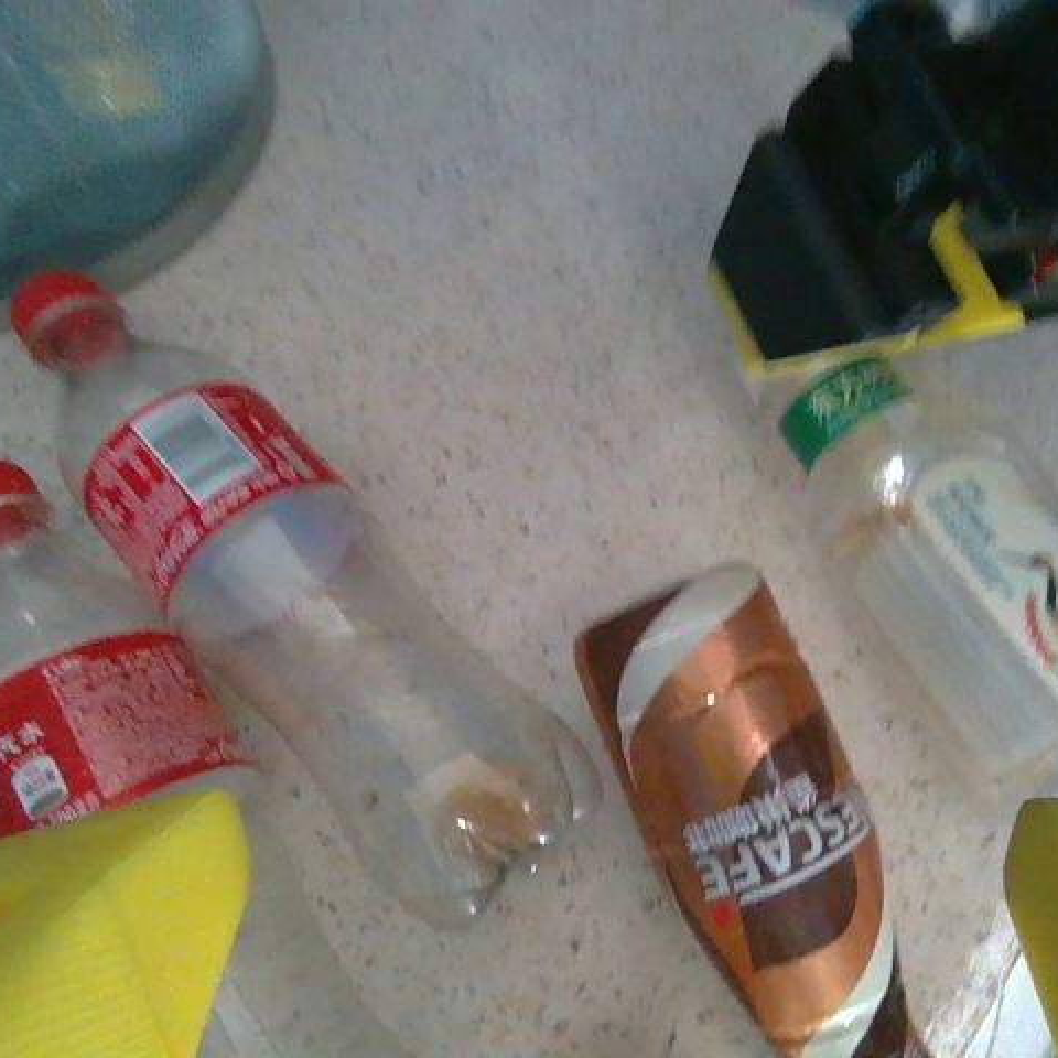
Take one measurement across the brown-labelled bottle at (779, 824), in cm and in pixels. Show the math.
Real size ≈ 5.2 cm
Edge pixels: (666, 873), (860, 789)
Apparent size = √((860 - 666)² + (873 - 789)²) = 211 px
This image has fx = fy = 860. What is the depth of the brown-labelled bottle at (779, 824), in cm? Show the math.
Depth = focal length · real size / apparent size = 860 · 5.2 / 211 = 21.2 cm
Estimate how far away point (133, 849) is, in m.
0.076
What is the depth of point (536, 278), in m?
0.324
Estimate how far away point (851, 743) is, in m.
0.259
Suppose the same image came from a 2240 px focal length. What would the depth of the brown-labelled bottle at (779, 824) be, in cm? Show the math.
Depth = focal length · real size / apparent size = 2240 · 5.2 / 211 = 55.2 cm
